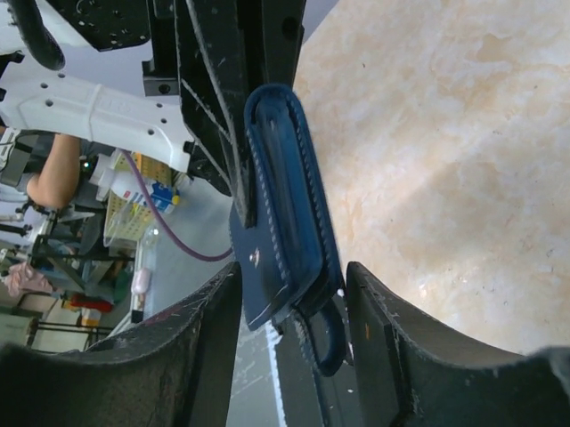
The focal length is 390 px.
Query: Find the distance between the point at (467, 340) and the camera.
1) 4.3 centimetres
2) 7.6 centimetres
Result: 2)
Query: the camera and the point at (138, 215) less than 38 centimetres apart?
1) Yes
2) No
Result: 2)
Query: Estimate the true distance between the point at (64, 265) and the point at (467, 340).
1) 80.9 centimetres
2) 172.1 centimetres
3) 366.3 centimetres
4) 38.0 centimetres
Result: 3)
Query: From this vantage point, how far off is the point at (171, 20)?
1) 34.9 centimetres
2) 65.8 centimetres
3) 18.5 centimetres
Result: 3)
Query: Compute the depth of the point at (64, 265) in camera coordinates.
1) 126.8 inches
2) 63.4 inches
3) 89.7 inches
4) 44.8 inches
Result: 1)
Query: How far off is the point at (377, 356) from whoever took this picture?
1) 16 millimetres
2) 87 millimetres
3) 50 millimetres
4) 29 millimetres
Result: 2)
